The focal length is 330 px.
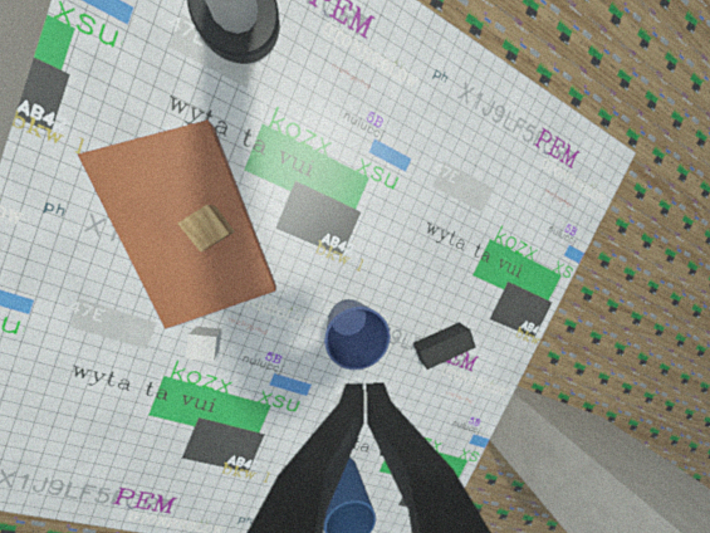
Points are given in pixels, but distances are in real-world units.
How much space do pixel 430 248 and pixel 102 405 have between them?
459 mm

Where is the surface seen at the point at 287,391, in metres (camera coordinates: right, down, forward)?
(-0.092, 0.173, 0.446)

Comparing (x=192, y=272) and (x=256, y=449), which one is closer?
(x=192, y=272)

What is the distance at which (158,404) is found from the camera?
1.383ft

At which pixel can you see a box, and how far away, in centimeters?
(153, 209), 36.4 centimeters

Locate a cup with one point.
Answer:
(356, 335)

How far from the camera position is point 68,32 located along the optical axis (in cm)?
35.4

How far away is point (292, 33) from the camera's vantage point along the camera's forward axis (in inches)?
15.14

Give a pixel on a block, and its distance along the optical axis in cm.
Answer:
(444,345), 43.3 cm

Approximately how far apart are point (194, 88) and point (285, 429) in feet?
1.432

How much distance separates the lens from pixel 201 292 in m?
0.383

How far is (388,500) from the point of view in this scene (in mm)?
499

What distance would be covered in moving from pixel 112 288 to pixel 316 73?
344 millimetres

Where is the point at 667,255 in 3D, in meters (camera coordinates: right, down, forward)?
(1.595, -0.048, 1.594)

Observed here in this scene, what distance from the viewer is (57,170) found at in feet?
1.212

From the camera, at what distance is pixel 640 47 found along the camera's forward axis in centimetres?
140.3

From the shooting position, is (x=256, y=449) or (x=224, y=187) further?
(x=256, y=449)

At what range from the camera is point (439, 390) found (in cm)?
48.3

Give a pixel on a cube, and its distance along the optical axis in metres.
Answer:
(206,226), 0.342 metres

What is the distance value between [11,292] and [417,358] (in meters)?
0.490

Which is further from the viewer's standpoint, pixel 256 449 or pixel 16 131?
pixel 256 449
